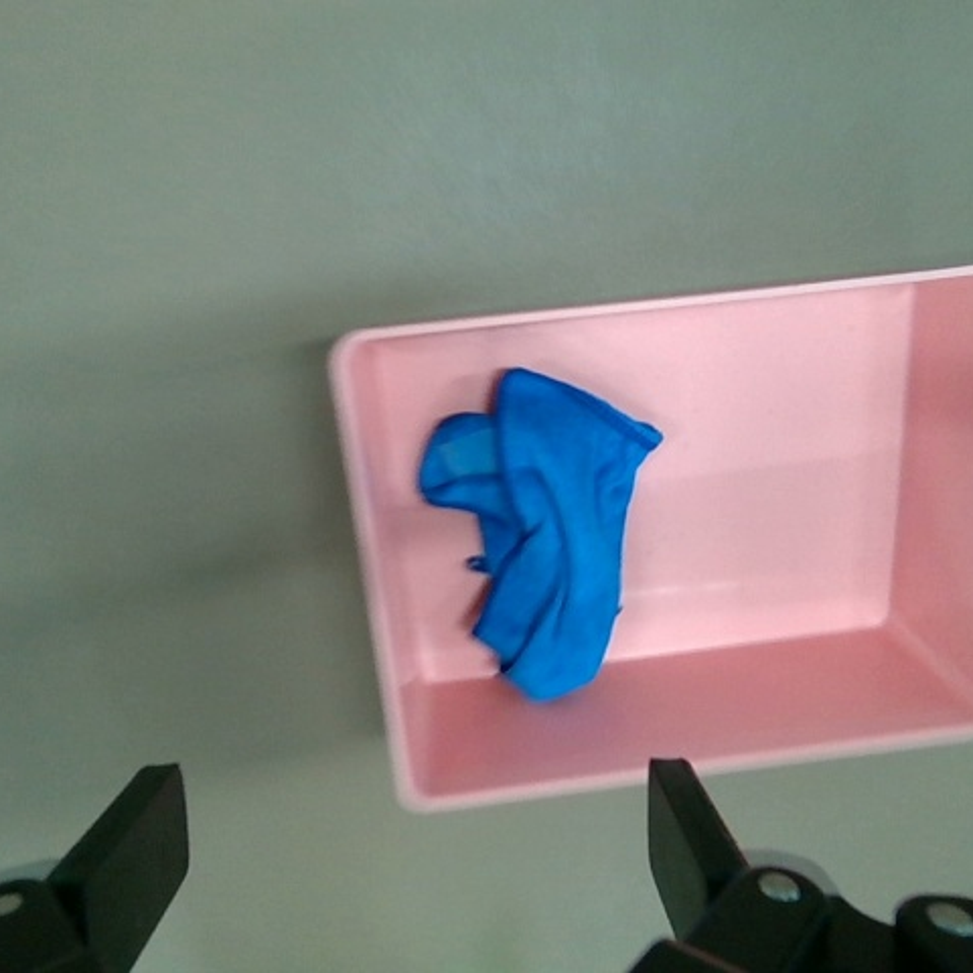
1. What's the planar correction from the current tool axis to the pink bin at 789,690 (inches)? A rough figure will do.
Right: 8 in, down: 4 in.
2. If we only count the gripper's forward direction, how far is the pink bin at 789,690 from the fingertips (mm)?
Approx. 278 mm.
